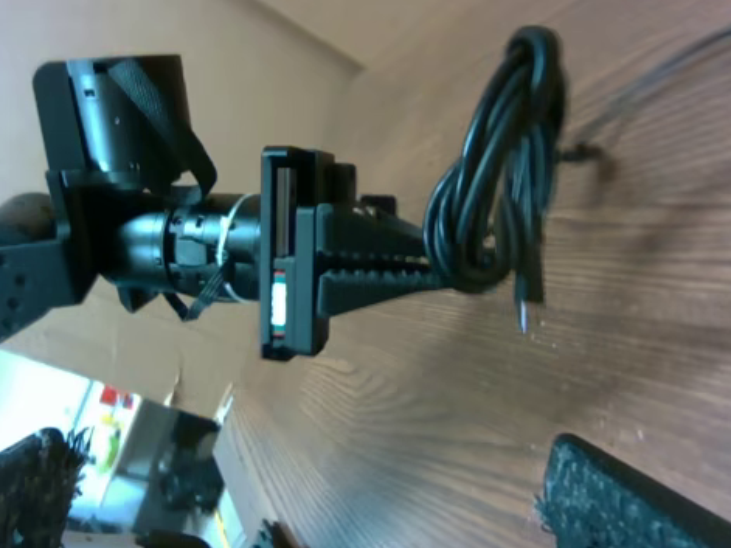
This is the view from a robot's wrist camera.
Can you tell if the point at 615,452 is closer to the camera than the point at 59,246?
=> No
What's the range from the camera to the point at 675,218? Measure in mm.
=> The depth is 295 millimeters.
How far does the camera sit from the point at 343,455? Measure in mm.
=> It's 507 millimeters away.
How far away does the point at 328,266 sit from the point where this was shot? Measure in mm.
=> It's roughly 222 millimeters from the lens.
What is the distance between the camera and the point at 365,474? Measure in mm.
=> 462 millimeters or so.
Compute the depth of the point at 328,210 in camera coordinates. Measure in mm.
=> Its depth is about 212 millimeters.
